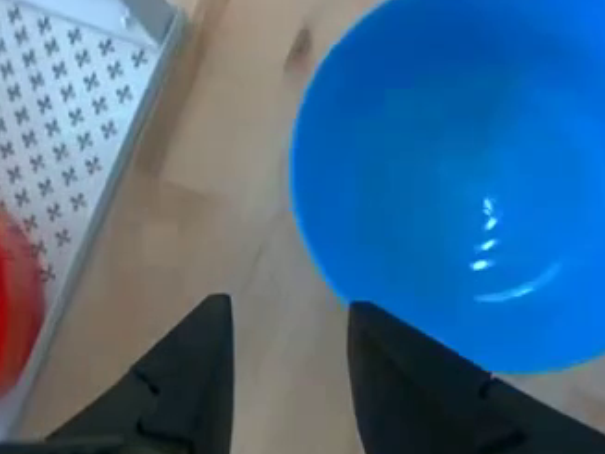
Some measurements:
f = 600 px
What left-right shift would put the TCP in line with the blue bowl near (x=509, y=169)? Roughly is fine.
Answer:
Right 9 centimeters
Along the direction of approach, how far does the blue bowl lie ahead of the tips? Roughly is fine.
Answer:
11 centimeters
